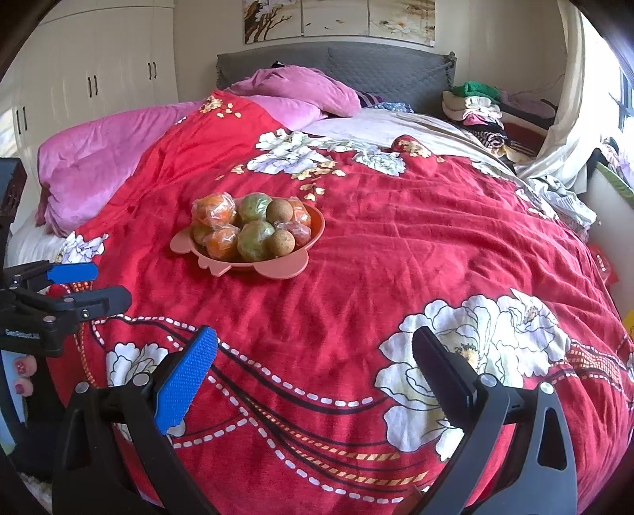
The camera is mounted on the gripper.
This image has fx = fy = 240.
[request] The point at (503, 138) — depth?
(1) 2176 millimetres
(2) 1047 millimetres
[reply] 2
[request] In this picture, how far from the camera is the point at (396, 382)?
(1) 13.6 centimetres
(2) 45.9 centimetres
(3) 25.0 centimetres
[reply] 1
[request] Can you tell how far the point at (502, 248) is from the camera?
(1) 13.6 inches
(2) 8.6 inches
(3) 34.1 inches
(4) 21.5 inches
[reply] 2
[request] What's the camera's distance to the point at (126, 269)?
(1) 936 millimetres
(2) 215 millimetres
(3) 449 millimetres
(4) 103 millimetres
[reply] 2
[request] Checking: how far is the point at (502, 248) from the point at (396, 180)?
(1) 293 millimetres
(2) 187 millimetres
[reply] 2
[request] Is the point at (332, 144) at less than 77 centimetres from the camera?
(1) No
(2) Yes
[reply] 2
